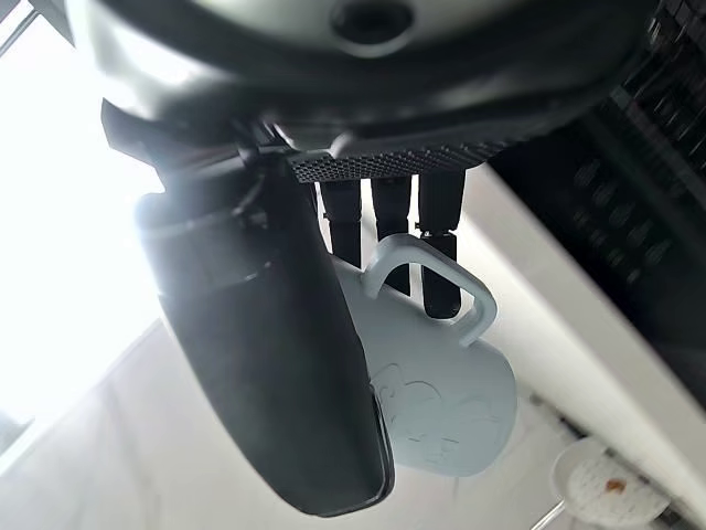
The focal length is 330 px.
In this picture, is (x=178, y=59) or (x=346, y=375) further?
(x=346, y=375)

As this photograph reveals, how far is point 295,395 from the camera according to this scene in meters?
0.08

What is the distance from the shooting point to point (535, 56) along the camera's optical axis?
50 millimetres

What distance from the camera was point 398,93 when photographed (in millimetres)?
53

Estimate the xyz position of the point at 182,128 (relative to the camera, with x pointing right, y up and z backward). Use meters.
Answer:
(-0.028, 0.025, -0.056)

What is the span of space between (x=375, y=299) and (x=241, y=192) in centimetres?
6.4

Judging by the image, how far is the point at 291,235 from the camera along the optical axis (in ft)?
0.22

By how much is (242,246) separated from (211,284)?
0.034ft

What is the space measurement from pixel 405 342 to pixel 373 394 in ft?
0.09

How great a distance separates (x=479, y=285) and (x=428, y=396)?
4.4 cm

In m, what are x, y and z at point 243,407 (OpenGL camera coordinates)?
(-0.024, -0.030, -0.076)

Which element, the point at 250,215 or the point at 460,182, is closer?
the point at 250,215

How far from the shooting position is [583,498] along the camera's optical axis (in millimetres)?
514

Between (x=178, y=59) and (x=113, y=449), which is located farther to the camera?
(x=113, y=449)

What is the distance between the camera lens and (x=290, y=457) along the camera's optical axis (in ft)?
0.27

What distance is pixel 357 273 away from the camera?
113 millimetres

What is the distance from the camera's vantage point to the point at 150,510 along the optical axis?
1.699ft
